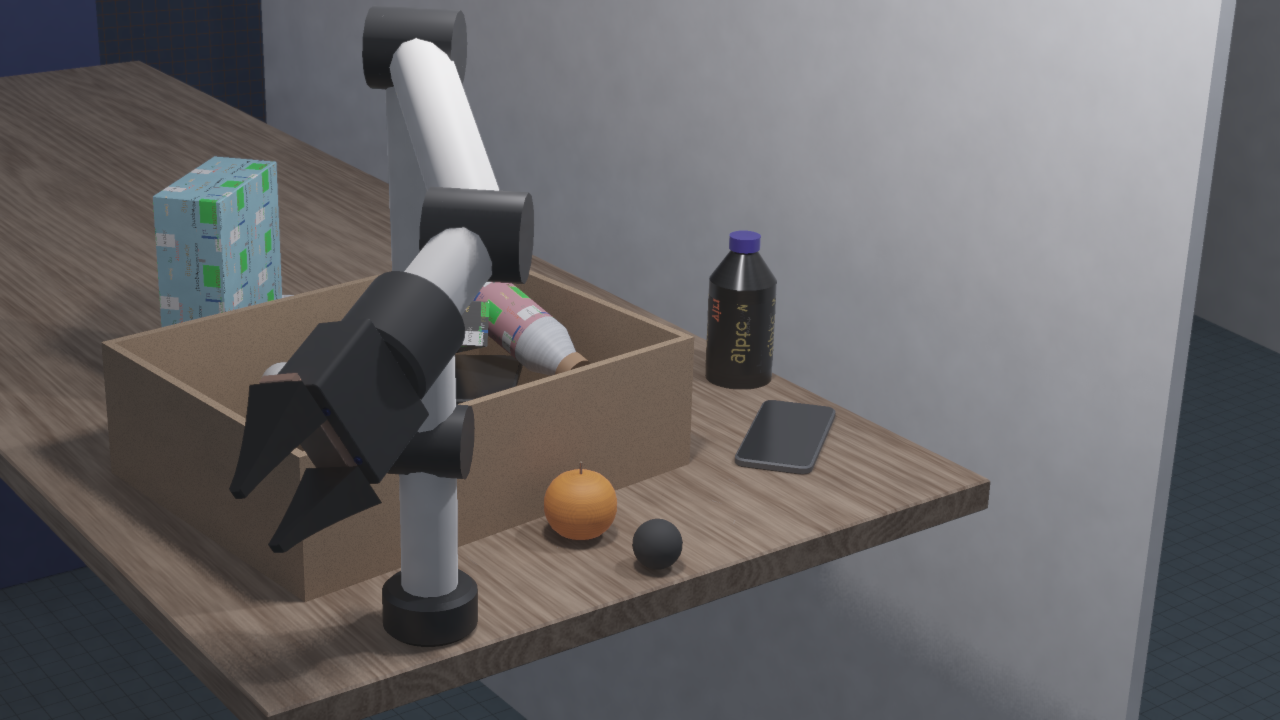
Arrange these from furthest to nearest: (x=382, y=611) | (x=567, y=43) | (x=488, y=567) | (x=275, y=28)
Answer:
(x=275, y=28) > (x=567, y=43) > (x=488, y=567) > (x=382, y=611)

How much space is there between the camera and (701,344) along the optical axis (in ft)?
6.643

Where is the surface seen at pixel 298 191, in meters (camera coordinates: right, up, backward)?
(-0.428, 0.211, -2.486)

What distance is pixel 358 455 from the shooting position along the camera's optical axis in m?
1.040

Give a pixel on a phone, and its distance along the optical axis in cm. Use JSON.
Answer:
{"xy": [785, 437], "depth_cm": 179.0}

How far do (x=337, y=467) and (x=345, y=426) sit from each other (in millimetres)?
28

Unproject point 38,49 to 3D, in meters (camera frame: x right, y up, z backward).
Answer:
(-0.927, 0.479, -3.056)

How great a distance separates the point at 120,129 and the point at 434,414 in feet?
4.960

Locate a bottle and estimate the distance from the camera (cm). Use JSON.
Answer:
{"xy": [741, 317], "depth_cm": 188.7}

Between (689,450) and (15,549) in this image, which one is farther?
(15,549)

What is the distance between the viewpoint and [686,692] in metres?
2.605

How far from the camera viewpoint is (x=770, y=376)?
1.932 m

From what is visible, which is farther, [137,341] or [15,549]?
[15,549]

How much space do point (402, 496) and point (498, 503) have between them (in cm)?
19.6

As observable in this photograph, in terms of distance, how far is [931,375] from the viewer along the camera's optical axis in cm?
209.7

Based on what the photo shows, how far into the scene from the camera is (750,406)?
6.155 ft

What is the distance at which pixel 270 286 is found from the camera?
74.60 inches

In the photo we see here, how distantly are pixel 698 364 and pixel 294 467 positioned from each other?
603 mm

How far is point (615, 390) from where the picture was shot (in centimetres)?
166.0
